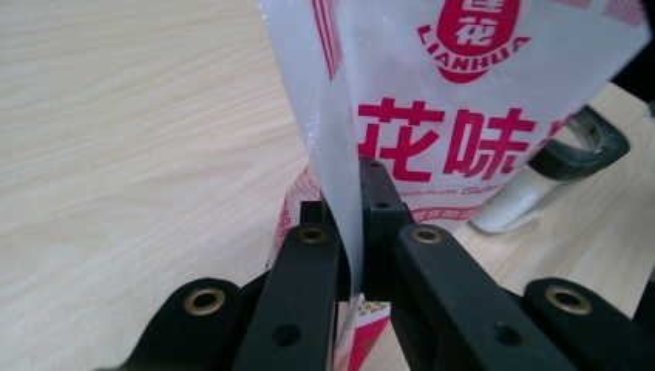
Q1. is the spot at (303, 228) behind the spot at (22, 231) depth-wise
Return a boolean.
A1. False

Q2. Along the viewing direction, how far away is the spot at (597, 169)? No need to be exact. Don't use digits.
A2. Nineteen centimetres.

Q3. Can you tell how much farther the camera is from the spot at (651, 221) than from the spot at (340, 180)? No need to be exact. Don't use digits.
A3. Twenty-two centimetres.

